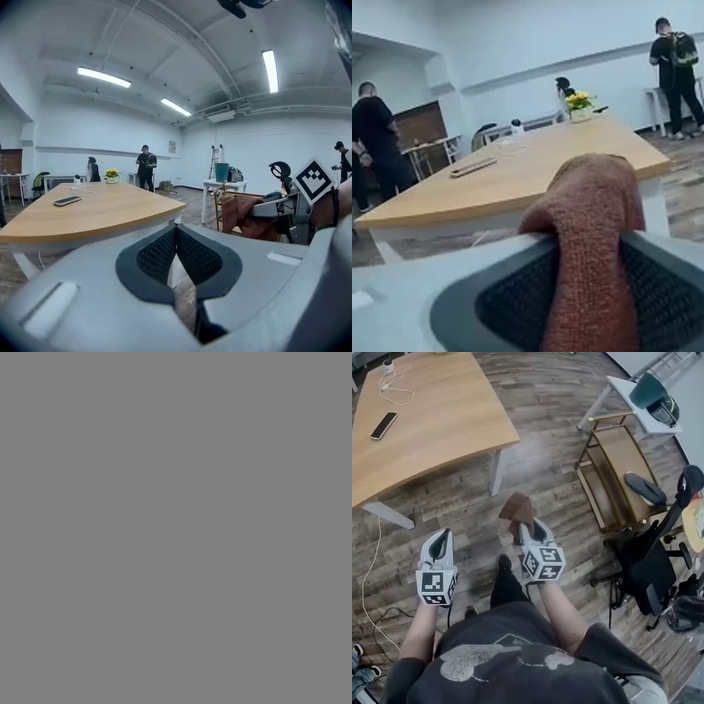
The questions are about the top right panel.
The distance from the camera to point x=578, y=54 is 10.4 ft.
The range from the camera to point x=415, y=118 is 13.9 ft.
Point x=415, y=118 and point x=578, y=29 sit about 10.7 ft from each other.
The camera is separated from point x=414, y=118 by 14.0 ft.
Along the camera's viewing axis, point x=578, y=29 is 9.9 ft out.
